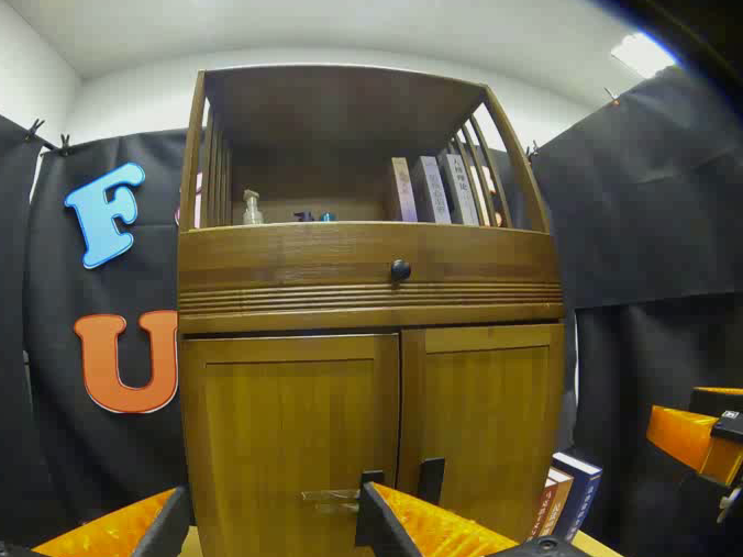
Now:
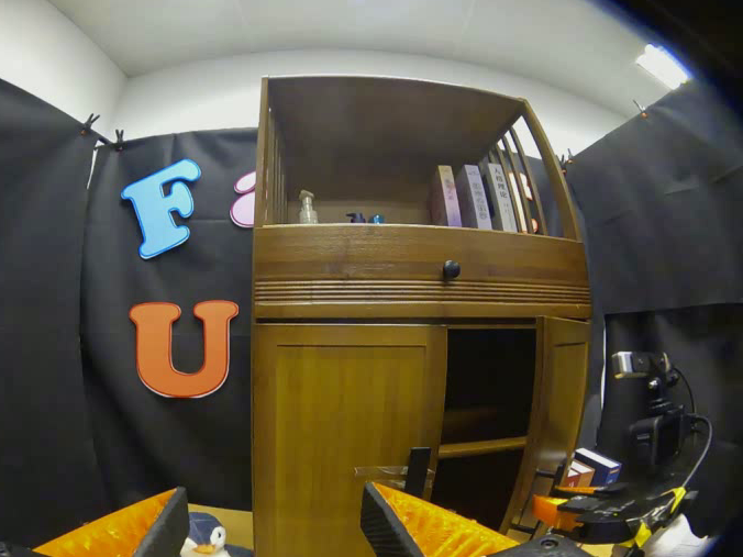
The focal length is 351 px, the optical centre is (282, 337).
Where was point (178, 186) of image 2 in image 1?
[122, 191]
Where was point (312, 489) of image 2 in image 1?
[259, 513]
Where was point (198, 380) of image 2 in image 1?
[147, 395]
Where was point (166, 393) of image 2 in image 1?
[116, 409]
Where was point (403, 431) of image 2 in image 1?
[354, 448]
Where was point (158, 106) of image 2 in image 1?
[110, 108]
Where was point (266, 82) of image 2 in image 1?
[202, 75]
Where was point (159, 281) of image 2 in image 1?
[104, 292]
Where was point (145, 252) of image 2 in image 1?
[88, 261]
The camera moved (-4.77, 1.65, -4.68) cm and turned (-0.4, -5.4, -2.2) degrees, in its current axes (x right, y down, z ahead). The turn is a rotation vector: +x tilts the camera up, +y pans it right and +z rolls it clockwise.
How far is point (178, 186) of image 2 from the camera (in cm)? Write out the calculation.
In image 1: (122, 191)
Lens distortion: too large to triangulate
Depth by eye ≈ 96.4 cm
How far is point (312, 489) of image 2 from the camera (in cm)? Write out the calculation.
In image 1: (259, 513)
Lens distortion: too large to triangulate
Depth by eye ≈ 48.8 cm
